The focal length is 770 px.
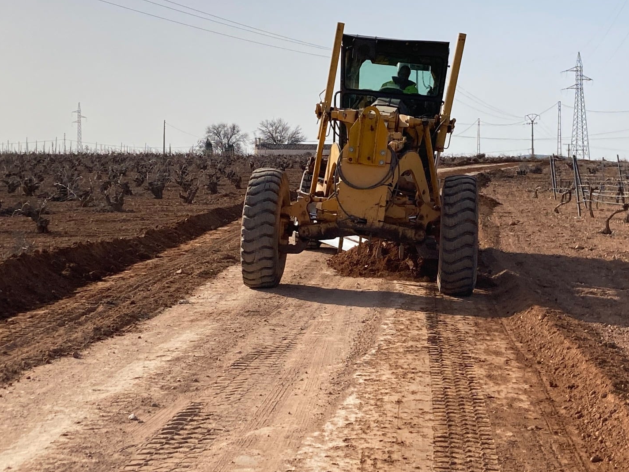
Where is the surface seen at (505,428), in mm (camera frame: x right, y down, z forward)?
(1278, 1285, 5193)

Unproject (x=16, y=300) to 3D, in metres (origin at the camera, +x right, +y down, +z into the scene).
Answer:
(-3.43, 0.74, 9.07)

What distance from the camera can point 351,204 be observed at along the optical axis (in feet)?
31.8

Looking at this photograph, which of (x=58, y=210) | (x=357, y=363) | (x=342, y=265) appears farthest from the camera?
(x=58, y=210)

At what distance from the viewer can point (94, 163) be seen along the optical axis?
44.6 m

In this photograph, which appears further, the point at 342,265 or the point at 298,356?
the point at 342,265

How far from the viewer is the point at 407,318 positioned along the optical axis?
334 inches

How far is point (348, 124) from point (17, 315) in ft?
14.8

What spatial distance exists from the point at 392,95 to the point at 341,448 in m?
7.17

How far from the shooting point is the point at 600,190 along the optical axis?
22989 mm

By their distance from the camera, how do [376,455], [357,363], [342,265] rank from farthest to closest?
[342,265], [357,363], [376,455]

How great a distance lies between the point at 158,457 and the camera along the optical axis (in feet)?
15.1

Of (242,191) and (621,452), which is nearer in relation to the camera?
(621,452)

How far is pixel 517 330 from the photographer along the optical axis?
26.5 feet

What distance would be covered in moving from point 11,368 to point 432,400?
10.8 ft

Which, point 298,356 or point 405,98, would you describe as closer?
point 298,356

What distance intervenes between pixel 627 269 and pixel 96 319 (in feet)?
26.0

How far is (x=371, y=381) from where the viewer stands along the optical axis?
20.2 feet

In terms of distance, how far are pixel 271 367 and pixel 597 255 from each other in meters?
8.76

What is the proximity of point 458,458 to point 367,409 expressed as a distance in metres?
0.98

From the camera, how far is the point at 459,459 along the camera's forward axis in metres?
4.65

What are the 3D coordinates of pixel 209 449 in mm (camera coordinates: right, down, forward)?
(-631, 1282, 4740)

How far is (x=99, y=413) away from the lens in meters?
5.30
